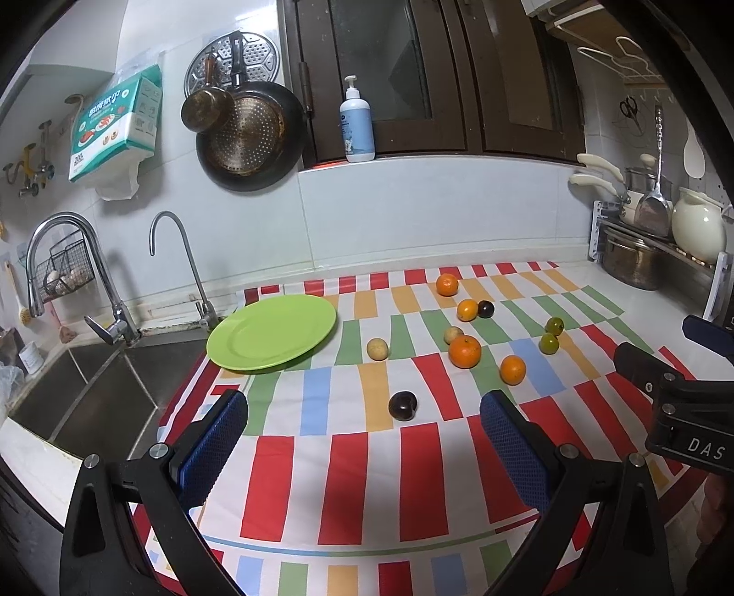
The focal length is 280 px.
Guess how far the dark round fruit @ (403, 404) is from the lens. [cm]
26.0
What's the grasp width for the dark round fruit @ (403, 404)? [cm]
2.8
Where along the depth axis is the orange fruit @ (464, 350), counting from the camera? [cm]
31.2
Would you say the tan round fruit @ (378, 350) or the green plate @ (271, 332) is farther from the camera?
green plate
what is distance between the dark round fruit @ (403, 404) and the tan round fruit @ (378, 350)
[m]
0.102
